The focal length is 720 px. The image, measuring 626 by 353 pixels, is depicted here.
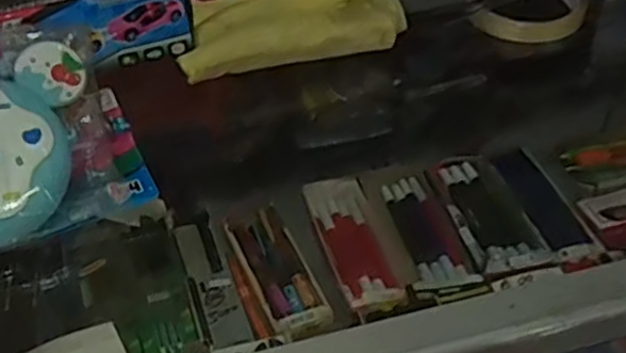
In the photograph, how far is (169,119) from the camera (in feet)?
5.185

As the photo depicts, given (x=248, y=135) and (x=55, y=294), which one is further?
(x=248, y=135)

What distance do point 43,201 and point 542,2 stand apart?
17.02 inches

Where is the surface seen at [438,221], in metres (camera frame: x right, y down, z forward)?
(0.118, 0.043, 0.712)

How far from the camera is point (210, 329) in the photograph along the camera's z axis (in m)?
0.618

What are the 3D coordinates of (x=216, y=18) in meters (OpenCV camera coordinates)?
(-0.074, -0.121, 0.547)

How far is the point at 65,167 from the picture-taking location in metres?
0.422

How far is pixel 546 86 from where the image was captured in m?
1.723

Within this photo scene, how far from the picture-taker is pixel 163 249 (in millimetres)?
693

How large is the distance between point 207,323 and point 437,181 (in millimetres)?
274

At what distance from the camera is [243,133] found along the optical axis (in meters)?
1.647

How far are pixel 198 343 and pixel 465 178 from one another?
1.079 feet

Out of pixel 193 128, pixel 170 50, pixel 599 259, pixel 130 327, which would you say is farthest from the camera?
pixel 193 128

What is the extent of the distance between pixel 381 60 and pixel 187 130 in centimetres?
45.3

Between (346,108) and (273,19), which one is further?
(346,108)

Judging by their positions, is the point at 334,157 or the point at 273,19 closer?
the point at 273,19

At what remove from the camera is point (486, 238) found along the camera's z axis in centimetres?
73.0

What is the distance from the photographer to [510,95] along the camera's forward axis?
5.759 feet

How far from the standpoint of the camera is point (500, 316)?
0.394 meters

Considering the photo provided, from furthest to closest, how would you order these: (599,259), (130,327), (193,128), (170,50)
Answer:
(193,128) > (599,259) > (130,327) > (170,50)

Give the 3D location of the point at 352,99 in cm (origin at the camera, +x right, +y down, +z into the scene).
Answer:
(8.5, -17.0, 162.7)

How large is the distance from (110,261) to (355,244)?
0.783ft

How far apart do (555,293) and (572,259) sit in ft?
0.974
